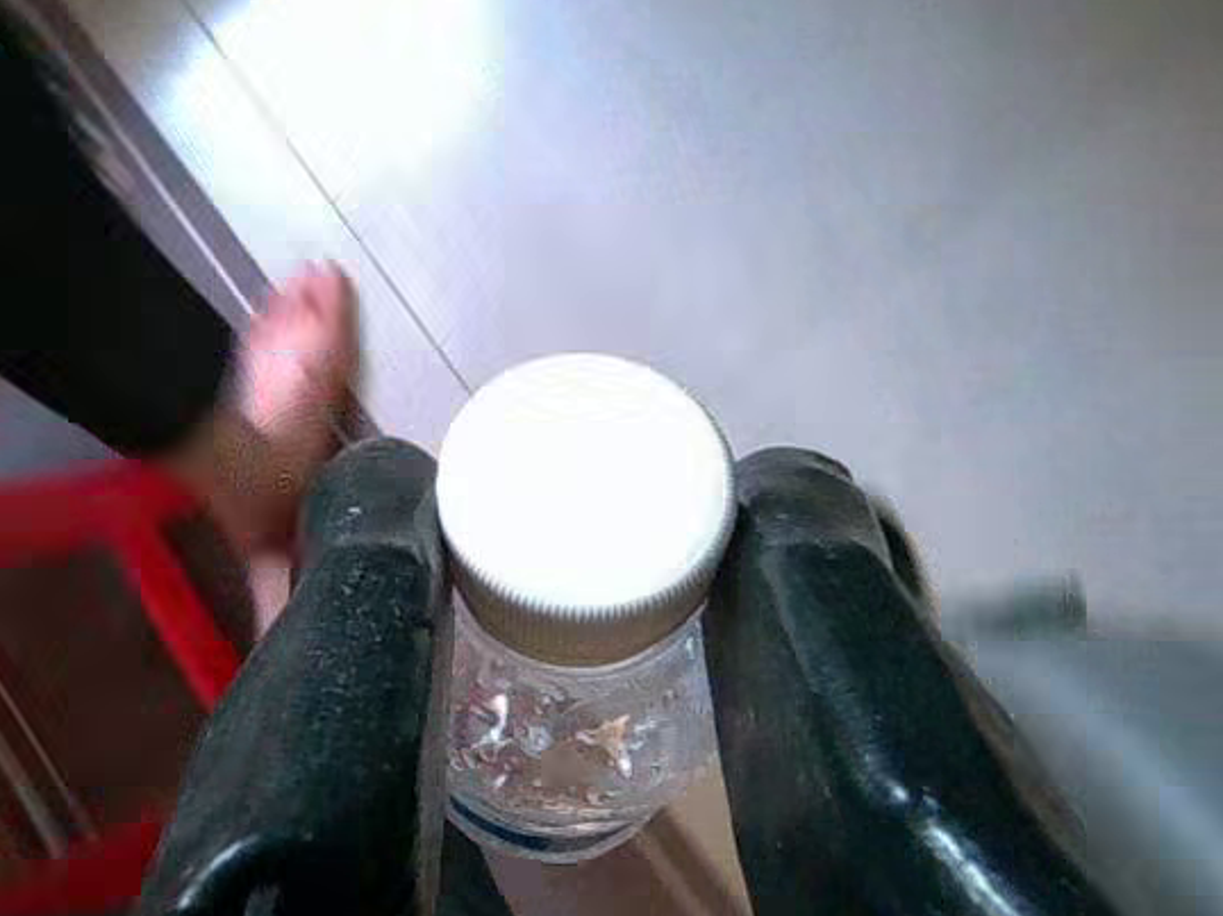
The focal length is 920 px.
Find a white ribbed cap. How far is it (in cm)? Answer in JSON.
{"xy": [587, 510], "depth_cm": 8.4}
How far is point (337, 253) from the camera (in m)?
0.801
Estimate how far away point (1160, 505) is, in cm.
61.0
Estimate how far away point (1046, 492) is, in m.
0.630
